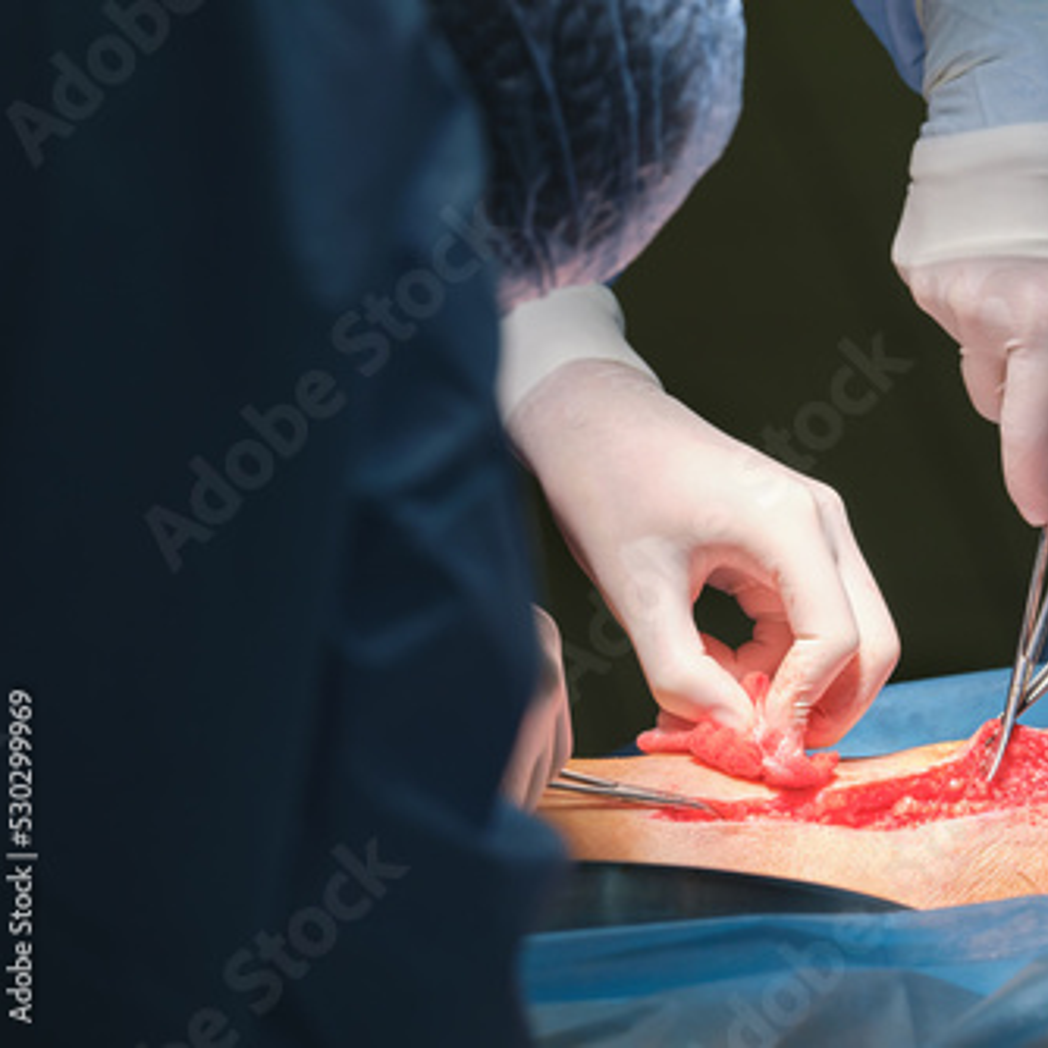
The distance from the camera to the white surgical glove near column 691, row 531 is 27.3 in.
